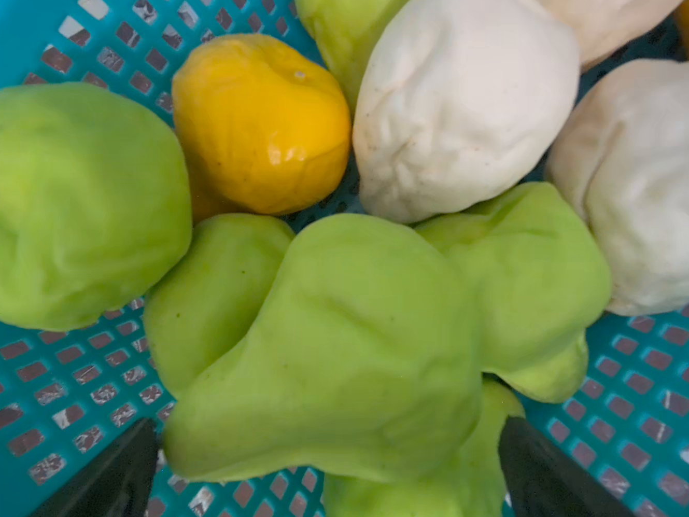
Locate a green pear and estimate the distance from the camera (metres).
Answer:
(323, 361), 0.080 metres

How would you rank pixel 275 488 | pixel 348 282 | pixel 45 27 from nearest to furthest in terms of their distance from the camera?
pixel 348 282, pixel 45 27, pixel 275 488

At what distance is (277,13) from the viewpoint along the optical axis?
162mm

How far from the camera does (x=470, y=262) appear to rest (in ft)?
0.39

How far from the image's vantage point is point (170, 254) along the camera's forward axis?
0.11 meters

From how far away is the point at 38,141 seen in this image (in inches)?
3.48

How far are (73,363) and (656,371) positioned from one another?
215 mm

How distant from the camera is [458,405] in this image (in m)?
0.09

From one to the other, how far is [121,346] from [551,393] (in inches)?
7.03

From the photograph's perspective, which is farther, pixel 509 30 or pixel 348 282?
pixel 509 30

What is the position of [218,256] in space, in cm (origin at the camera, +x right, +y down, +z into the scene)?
(-4.4, -0.1, 11.8)

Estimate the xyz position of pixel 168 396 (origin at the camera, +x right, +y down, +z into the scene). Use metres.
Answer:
(-0.075, 0.054, 0.148)

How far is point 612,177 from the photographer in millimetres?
117

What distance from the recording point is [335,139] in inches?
5.35

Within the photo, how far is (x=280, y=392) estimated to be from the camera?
81mm

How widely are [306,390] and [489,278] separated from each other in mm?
69

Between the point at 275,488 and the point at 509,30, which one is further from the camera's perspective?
the point at 275,488
